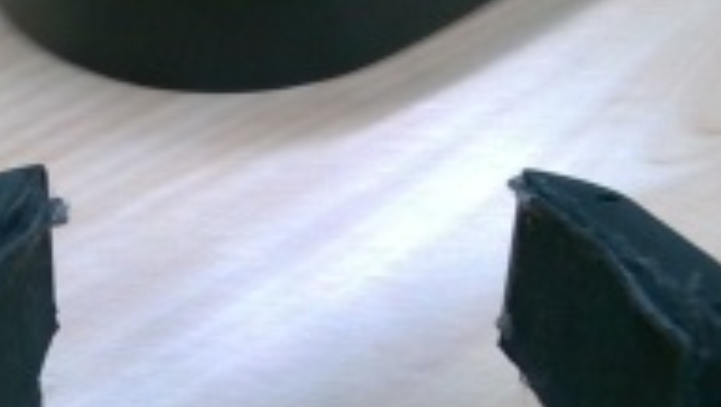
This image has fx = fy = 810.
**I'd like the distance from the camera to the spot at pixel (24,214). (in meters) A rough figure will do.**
About 0.09 m.

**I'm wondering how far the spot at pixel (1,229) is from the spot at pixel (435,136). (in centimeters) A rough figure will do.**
Roughly 12 cm.

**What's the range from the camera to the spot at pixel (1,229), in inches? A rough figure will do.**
The camera is 3 in from the spot at pixel (1,229).

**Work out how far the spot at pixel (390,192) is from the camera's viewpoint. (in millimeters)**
Roughly 173 mm from the viewpoint.

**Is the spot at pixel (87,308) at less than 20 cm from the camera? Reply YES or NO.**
YES

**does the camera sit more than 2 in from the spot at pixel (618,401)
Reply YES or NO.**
YES

